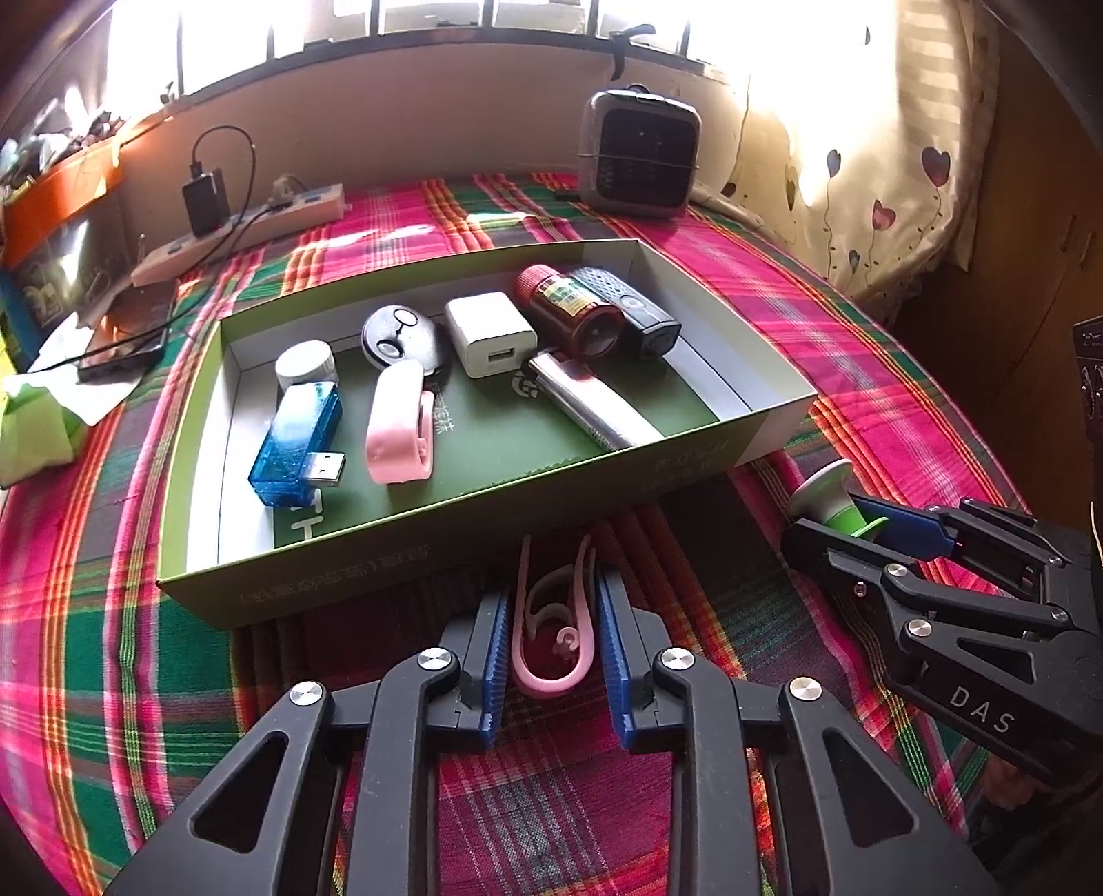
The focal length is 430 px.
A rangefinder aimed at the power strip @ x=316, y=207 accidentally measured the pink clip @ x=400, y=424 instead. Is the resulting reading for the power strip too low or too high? Too low.
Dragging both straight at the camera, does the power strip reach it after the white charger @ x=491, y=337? Yes.
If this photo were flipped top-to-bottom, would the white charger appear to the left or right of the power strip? Right.
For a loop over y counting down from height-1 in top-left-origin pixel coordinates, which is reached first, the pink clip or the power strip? The pink clip.
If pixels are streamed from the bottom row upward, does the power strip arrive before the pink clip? No.
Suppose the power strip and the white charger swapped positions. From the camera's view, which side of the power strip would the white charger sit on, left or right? Left.
